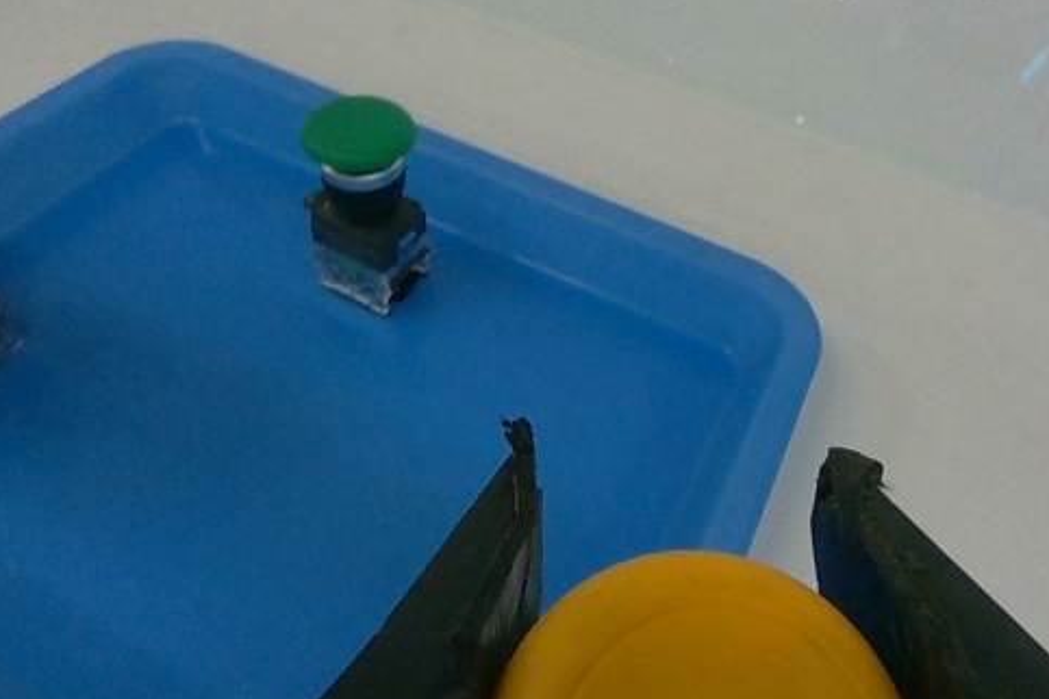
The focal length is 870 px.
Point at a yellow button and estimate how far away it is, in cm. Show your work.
Location: (702, 682)
Endpoints: (509, 669), (885, 669)
Size in the image = 885 − 509 = 376 px
True size ≈ 3.1 cm
Depth = focal length × true size / size in the image = 870 × 3.1 / 376 = 7.2 cm
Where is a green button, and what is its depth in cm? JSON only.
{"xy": [361, 192], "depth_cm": 29.1}
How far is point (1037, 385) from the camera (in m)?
0.353
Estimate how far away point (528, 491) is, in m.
0.088
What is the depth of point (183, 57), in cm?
38.4
